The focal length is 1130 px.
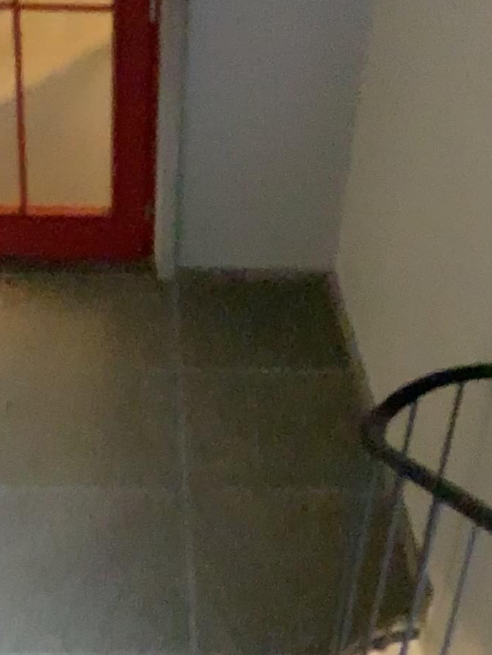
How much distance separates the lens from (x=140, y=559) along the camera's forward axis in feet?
11.4

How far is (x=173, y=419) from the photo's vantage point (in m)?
4.06

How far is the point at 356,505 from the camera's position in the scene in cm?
288

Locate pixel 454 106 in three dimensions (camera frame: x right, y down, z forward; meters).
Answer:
(0.58, -0.62, 3.20)

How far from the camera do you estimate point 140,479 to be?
3.79m

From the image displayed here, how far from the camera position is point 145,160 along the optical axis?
4.63m

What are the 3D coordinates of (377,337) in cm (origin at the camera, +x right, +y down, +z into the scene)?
(47, 4, 405)

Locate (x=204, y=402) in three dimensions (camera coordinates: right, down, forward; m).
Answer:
(-0.15, 0.28, 4.15)

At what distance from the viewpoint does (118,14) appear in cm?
436

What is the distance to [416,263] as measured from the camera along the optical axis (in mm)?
3572

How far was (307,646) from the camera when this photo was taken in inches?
126

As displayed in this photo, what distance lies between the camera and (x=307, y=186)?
467 centimetres
